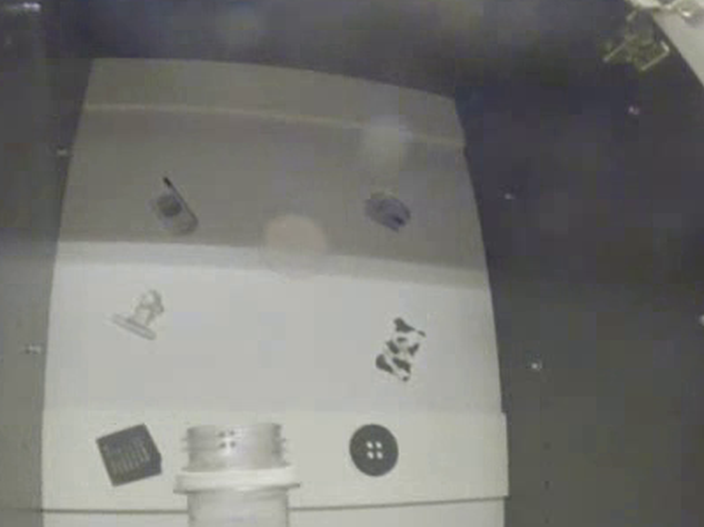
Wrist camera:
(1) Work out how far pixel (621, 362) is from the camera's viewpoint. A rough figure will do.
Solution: ~0.34 m
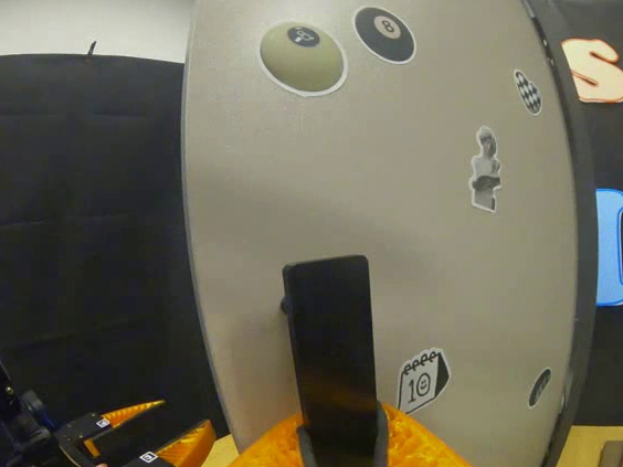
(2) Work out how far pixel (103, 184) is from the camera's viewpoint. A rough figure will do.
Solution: ~0.77 m
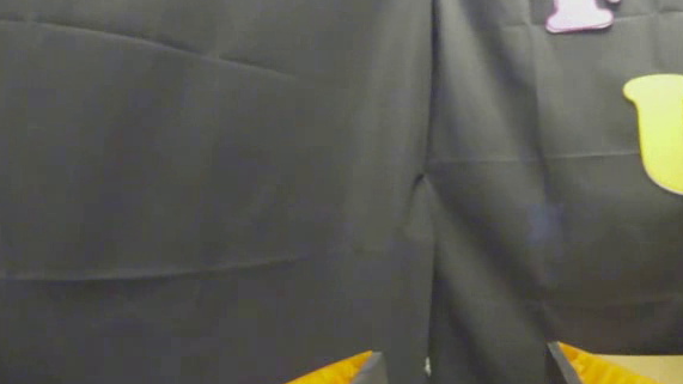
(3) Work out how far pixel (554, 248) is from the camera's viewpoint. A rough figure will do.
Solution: ~0.80 m
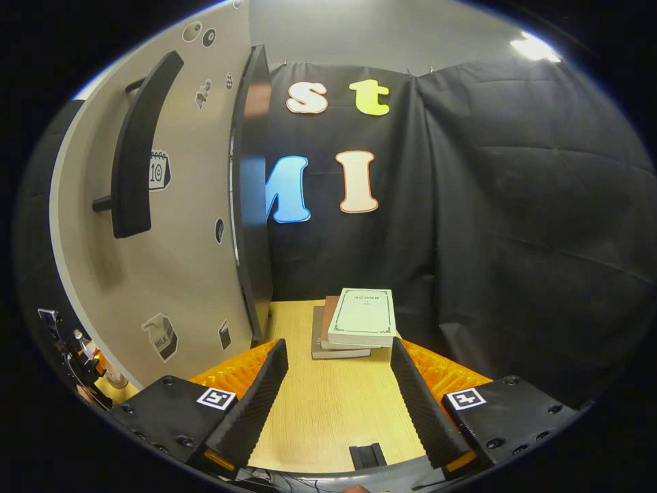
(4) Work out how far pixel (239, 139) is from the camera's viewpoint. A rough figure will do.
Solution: ~0.34 m
